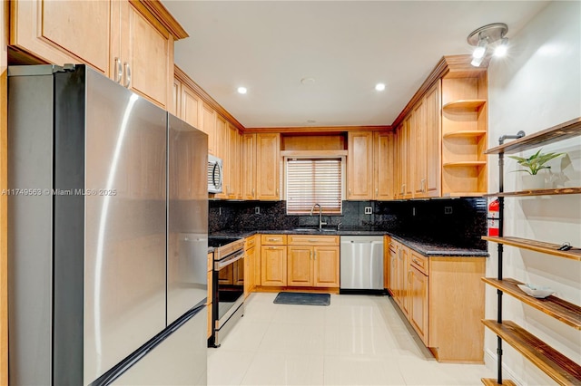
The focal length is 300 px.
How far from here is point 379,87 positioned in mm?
2963

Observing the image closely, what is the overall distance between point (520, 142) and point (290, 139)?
3.55 metres

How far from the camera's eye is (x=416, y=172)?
10.9 feet

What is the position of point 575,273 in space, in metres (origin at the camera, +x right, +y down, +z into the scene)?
(1.47, 0.42, 1.57)

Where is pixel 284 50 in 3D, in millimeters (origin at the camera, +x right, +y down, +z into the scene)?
(-44, -1058, 2248)

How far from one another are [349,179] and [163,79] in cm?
327

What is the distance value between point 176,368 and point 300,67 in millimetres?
2265

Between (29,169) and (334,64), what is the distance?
2168 mm

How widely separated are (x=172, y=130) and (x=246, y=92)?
6.04 feet

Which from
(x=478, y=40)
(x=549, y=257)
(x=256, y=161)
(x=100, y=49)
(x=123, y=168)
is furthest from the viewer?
(x=256, y=161)

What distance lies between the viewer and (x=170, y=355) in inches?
54.5

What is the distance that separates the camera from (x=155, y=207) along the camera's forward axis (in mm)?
1282

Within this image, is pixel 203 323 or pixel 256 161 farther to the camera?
pixel 256 161

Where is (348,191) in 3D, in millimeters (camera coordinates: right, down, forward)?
(879, -21, 4629)

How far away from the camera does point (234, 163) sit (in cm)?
421

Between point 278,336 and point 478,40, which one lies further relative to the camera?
point 278,336

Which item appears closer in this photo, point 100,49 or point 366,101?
point 100,49

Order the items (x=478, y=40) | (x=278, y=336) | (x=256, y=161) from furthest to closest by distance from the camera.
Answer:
1. (x=256, y=161)
2. (x=278, y=336)
3. (x=478, y=40)

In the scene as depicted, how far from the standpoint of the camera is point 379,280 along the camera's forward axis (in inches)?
166

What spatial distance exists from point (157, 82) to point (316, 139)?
3.39m

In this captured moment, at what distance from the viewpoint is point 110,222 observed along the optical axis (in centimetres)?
102

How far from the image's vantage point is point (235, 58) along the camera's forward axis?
2.38 metres

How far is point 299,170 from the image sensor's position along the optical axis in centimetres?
494
